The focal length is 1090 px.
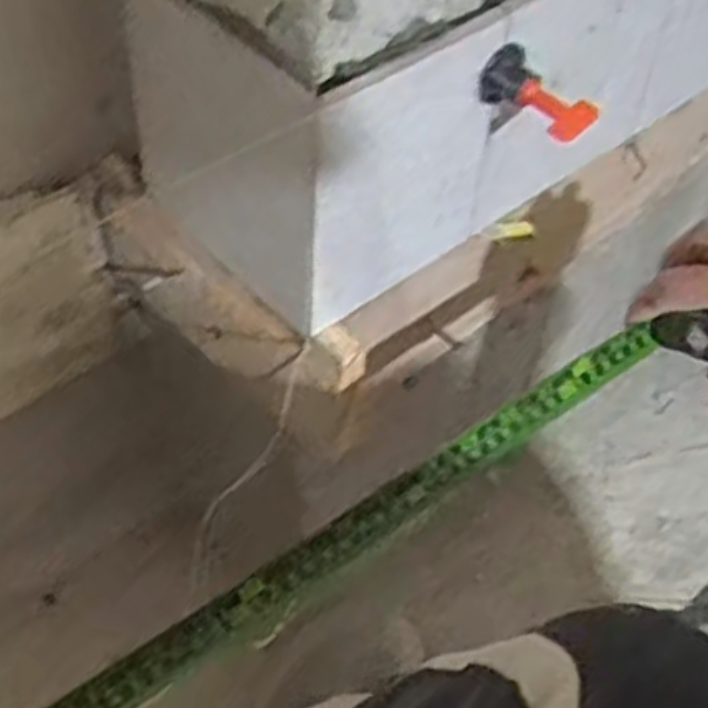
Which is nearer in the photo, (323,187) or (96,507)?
(323,187)

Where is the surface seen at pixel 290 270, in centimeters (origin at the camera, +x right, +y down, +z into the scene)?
(-3.4, -4.4, 57.4)

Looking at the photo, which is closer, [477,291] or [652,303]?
[652,303]

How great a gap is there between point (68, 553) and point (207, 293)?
14.22 inches

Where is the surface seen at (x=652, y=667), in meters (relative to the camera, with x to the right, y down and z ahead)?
(0.113, 0.118, 0.408)

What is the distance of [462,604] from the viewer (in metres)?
0.897

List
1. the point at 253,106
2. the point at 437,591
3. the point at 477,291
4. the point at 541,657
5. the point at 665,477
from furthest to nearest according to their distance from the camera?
the point at 665,477 → the point at 437,591 → the point at 477,291 → the point at 253,106 → the point at 541,657

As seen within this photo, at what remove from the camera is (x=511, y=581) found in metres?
0.917

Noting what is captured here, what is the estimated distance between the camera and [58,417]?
87.6cm

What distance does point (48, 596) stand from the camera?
0.913 meters

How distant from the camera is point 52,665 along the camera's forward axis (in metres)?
0.920

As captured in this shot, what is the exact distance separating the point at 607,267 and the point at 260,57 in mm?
434

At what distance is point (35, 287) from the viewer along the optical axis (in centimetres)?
69.2

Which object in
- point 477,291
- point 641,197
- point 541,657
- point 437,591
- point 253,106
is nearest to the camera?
point 541,657

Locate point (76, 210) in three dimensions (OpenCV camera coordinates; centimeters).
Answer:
(-17.3, -8.9, 68.2)

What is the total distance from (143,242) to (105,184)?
0.150 feet

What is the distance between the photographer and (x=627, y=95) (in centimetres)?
74.6

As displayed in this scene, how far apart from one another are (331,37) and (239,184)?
101 mm

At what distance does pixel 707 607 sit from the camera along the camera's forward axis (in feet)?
2.993

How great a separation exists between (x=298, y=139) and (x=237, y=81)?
46 mm

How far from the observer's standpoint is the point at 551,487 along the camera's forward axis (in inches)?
38.71

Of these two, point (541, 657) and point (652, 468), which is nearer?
point (541, 657)

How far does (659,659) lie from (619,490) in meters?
0.600
